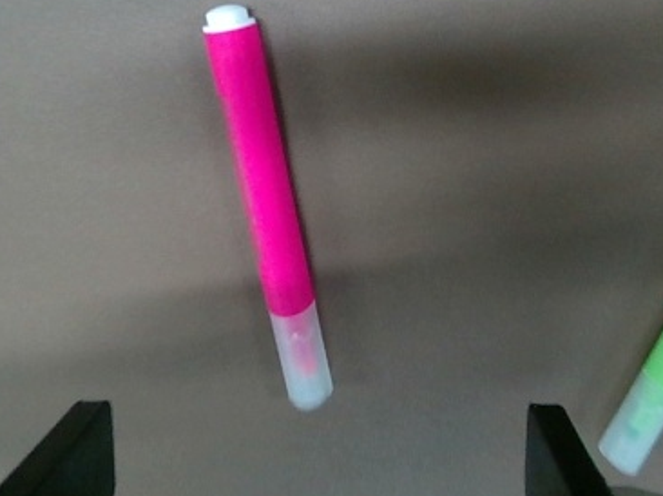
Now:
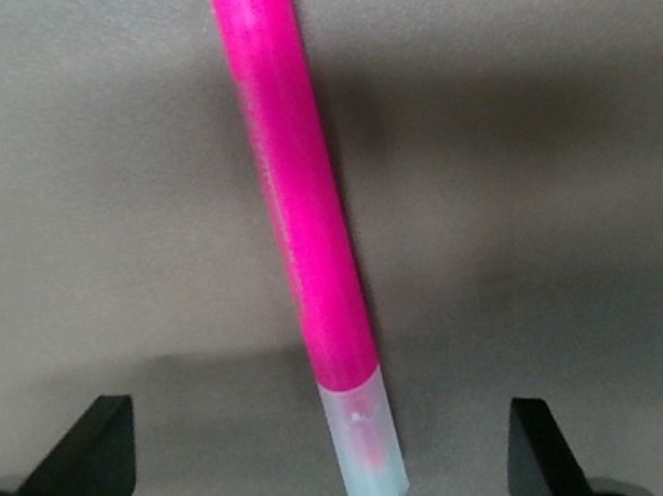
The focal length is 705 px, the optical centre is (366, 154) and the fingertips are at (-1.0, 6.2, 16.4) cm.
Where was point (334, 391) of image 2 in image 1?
[280, 316]
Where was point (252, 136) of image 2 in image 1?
[230, 134]
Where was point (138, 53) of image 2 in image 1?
[130, 41]
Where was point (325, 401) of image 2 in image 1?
[273, 322]
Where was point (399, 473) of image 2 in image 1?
[326, 379]
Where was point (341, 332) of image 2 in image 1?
[287, 273]
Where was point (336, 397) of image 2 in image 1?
[281, 320]
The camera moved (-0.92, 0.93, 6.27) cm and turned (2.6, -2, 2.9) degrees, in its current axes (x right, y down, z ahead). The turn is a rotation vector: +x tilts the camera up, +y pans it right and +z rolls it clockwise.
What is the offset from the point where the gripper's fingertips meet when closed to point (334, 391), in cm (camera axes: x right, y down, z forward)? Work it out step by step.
Same point in image 1: (280, 316)
Lens distortion: small
Corrected for the turn = (280, 316) rotated by (-2.6, 2, -2.9) degrees = (313, 353)
Shift in y = 353 - 391 = -38 px
Pixels from centre = 353 - 154 = 199 px
Depth = (focal length · move down - pixels from centre · move ahead) / shift = (705 · 0.93 - 199 · 6.27) / (-38) = (655.65 - 1247.73) / (-38) = -592.08 / (-38) = 15.6 cm
Right of the camera = (x - centre x) · depth / focal length = (334 - 366) · 15.6 / 705 = -0.7 cm
Down from the camera = (y - centre y) · depth / focal length = (391 - 154) · 15.6 / 705 = 5.2 cm
From the fingertips = (right, down, depth) - fingertips = (-0.7, 5.2, 15.6) - (-1.0, 6.2, 16.4) = (0.3, -1.0, -0.8) cm
Between the fingers? yes
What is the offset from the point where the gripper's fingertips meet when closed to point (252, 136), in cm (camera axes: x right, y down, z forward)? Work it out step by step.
Same point in image 1: (230, 134)
Lens distortion: small
Corrected for the turn = (230, 134) rotated by (-2.6, 2, -2.9) degrees = (255, 172)
Shift in y = 172 - 136 = 36 px
Pixels from centre = 172 - 154 = 18 px
Depth = (focal length · move down - pixels from centre · move ahead) / shift = (705 · 0.93 - 18 · 6.27) / 36 = (655.65 - 112.86) / 36 = 542.79 / 36 = 15.1 cm
Right of the camera = (x - centre x) · depth / focal length = (252 - 366) · 15.1 / 705 = -2.4 cm
Down from the camera = (y - centre y) · depth / focal length = (136 - 154) · 15.1 / 705 = -0.4 cm
From the fingertips = (right, down, depth) - fingertips = (-2.4, -0.4, 15.1) - (-1.0, 6.2, 16.4) = (-1.4, -6.6, -1.3) cm
Between the fingers? no
